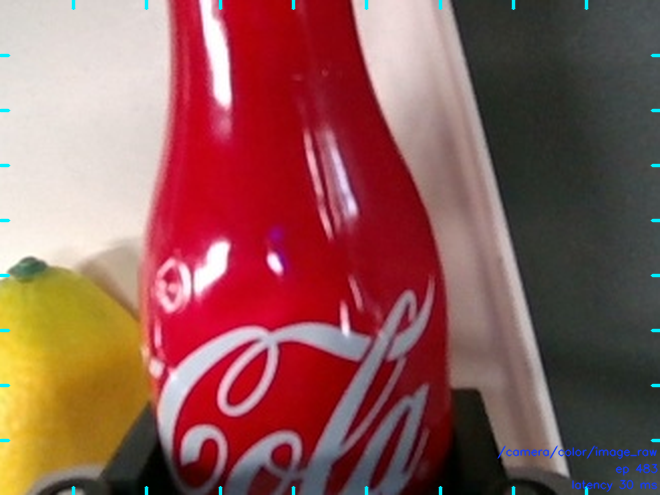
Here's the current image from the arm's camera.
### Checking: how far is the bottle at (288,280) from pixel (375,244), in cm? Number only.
1.4

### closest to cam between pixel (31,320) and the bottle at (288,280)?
bottle at (288,280)

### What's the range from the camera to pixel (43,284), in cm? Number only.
17.9

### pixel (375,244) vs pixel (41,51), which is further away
pixel (41,51)

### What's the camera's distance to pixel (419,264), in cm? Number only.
11.9

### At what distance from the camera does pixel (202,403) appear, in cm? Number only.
12.0

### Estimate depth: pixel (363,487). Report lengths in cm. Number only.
12.3

